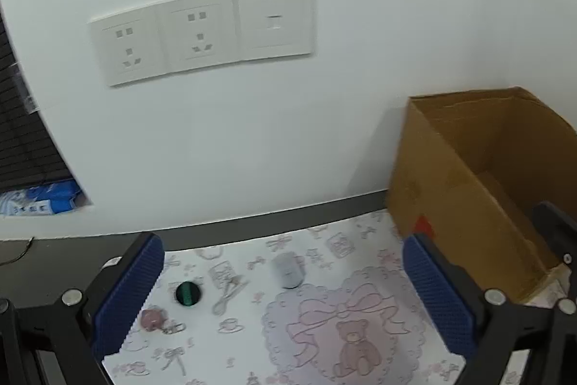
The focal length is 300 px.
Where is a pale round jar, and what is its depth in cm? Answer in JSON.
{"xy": [289, 269], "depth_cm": 42.2}
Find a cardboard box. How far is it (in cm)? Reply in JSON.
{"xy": [446, 177], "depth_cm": 31.3}
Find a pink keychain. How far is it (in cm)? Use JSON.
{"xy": [155, 318], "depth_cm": 35.4}
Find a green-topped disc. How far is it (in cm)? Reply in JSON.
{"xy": [187, 294], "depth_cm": 39.1}
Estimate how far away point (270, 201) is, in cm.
50.6
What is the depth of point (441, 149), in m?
0.315
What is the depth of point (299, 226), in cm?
49.7
